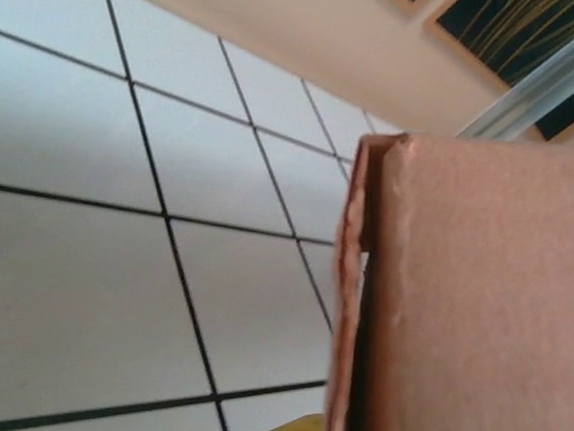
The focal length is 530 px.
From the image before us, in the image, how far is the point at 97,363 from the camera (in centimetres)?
21.1

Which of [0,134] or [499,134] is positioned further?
[499,134]

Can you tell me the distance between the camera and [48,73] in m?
0.29

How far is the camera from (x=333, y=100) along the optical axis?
0.55 metres

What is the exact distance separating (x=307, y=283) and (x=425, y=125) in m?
0.44

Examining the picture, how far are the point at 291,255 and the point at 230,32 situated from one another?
23.2cm

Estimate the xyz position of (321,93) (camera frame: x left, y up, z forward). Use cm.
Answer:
(-3.5, 12.1, 53.6)

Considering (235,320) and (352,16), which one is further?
(352,16)

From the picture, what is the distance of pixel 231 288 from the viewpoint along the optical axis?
286 millimetres

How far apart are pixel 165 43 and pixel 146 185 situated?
0.473ft

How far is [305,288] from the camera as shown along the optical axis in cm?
33.0

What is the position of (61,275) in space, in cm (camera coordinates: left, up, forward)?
(9.3, -2.5, 22.5)

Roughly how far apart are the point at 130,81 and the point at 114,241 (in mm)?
125

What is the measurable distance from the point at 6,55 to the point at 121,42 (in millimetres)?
89

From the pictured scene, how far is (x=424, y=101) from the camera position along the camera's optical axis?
664 mm

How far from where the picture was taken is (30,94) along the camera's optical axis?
274mm

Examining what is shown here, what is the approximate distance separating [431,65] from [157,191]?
0.43m

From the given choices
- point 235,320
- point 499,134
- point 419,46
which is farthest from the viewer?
point 499,134

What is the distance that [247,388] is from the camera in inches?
9.91

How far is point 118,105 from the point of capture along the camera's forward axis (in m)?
0.32

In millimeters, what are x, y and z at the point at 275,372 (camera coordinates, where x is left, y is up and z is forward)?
(6, -81, 271)

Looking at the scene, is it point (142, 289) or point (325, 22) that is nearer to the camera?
point (142, 289)

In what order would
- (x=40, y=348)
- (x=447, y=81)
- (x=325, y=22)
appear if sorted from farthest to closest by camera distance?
(x=447, y=81)
(x=325, y=22)
(x=40, y=348)
